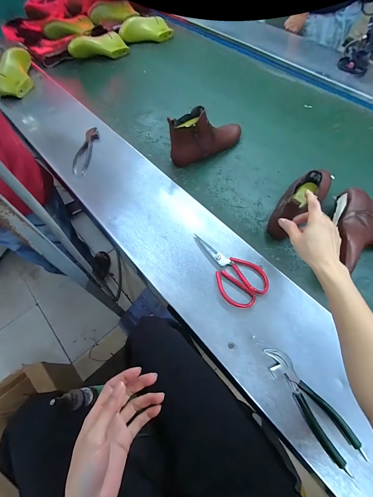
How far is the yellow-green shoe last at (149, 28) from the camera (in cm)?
109.2
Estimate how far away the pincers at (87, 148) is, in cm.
71.7
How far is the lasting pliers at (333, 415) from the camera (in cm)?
39.0
